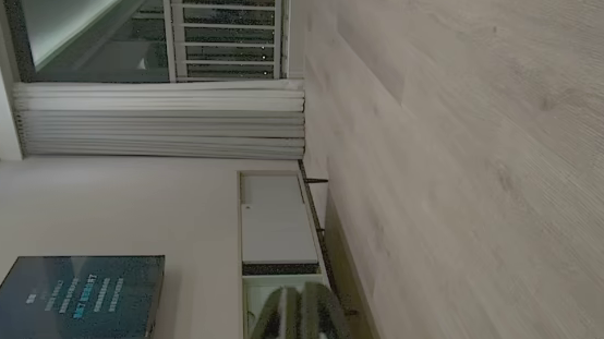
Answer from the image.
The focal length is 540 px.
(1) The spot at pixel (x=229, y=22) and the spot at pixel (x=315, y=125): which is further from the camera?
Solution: The spot at pixel (x=229, y=22)
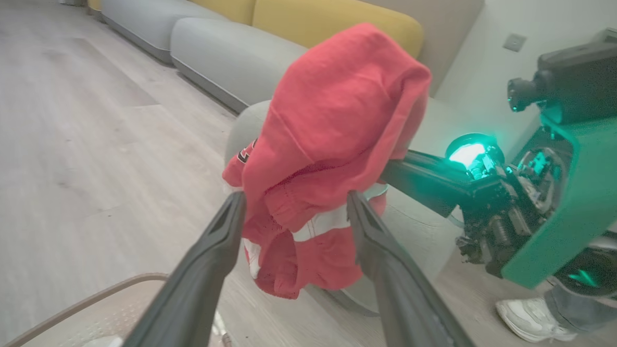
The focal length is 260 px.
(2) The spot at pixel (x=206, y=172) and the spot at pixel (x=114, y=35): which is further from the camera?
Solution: The spot at pixel (x=114, y=35)
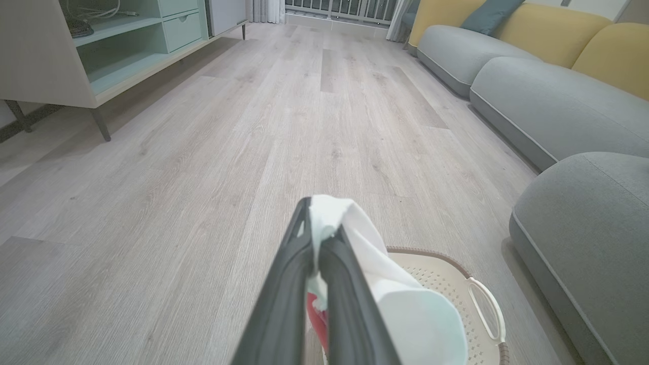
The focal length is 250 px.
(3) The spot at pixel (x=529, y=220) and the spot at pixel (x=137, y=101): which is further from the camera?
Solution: The spot at pixel (x=137, y=101)
